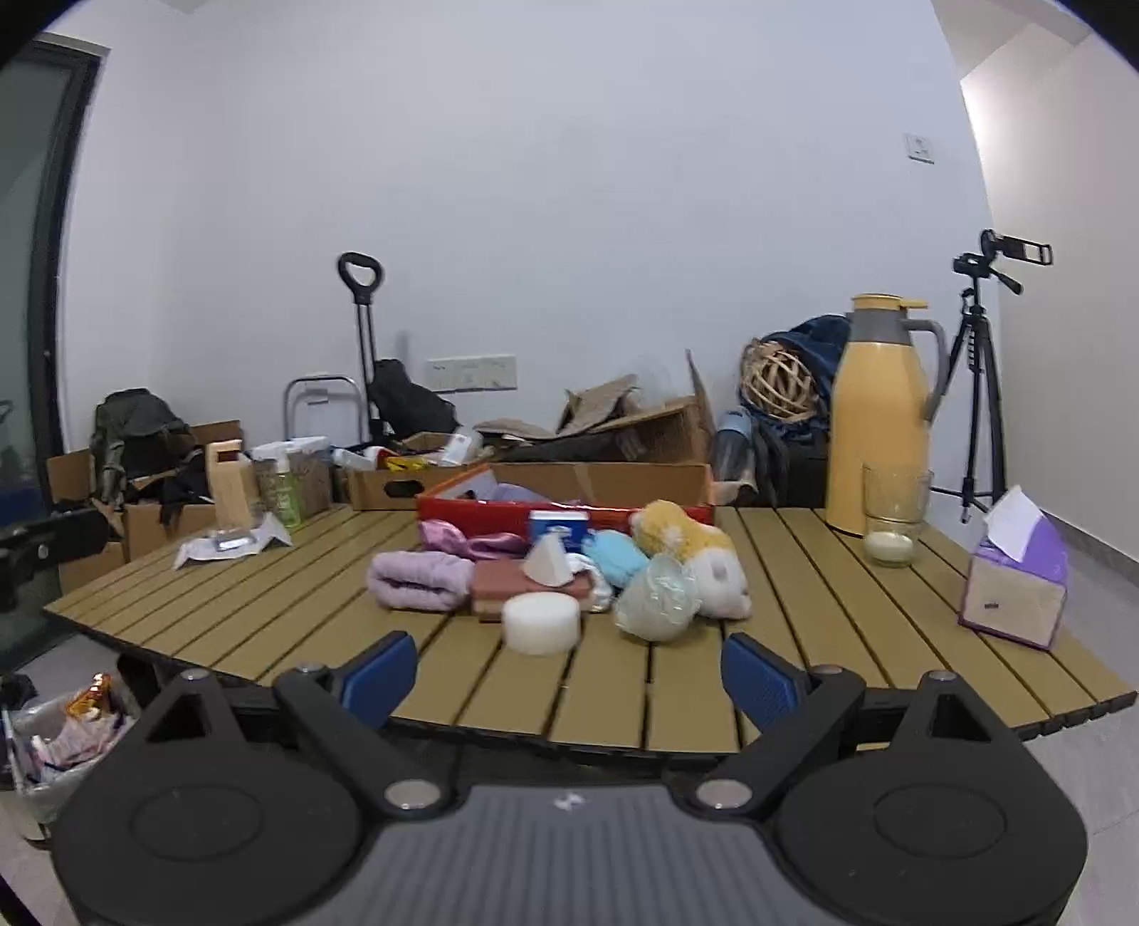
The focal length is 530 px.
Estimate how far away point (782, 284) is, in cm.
114.0
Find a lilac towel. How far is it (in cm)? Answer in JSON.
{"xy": [405, 580], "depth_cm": 45.1}
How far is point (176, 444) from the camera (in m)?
1.361
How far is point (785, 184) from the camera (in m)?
1.064
